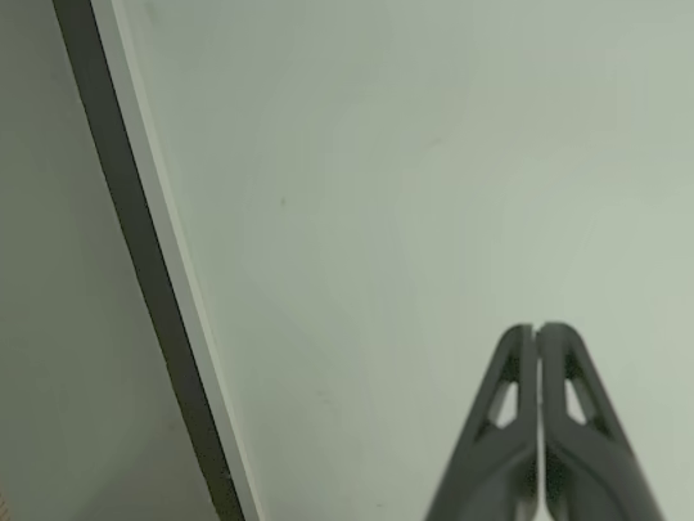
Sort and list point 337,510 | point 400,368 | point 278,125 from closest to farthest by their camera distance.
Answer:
point 278,125 → point 400,368 → point 337,510

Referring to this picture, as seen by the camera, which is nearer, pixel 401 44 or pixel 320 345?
pixel 401 44

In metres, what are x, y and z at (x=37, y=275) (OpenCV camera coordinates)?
(-0.297, 0.017, 0.718)

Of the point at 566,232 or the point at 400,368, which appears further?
the point at 400,368

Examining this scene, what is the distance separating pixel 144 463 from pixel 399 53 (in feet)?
1.97

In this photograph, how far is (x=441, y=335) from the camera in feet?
2.55

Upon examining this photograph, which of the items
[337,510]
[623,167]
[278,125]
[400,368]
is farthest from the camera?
[337,510]

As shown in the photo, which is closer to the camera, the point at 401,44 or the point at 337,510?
the point at 401,44

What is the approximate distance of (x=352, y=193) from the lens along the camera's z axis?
725 millimetres

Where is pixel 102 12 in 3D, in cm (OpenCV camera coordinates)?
(-23.1, -24.2, 70.1)

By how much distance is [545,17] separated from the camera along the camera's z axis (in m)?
0.58

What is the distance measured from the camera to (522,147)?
644 millimetres

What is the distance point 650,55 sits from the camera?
56.6cm

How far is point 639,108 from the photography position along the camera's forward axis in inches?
23.24

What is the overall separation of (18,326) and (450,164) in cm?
45.0

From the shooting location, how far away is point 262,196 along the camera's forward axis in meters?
0.76

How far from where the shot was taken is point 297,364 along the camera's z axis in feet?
2.82

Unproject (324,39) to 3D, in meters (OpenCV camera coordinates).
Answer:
(-0.019, -0.219, 0.659)

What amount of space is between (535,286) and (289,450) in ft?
1.46

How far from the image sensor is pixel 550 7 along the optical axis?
1.895 feet

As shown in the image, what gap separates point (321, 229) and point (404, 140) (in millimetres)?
148

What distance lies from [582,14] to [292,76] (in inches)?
11.75

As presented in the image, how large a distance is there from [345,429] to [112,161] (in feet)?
1.43
